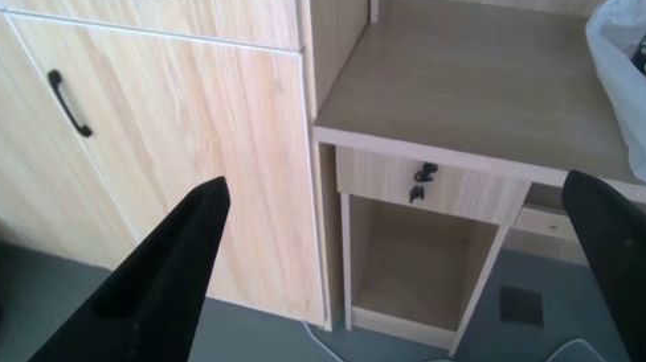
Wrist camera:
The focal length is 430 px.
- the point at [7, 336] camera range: 42 in.
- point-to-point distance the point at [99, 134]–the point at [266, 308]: 20 in.
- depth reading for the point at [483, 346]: 38 in.
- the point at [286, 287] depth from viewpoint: 35 in.
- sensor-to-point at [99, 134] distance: 28 in.
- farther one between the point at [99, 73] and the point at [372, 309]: The point at [372, 309].
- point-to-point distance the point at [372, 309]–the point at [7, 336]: 34 in.
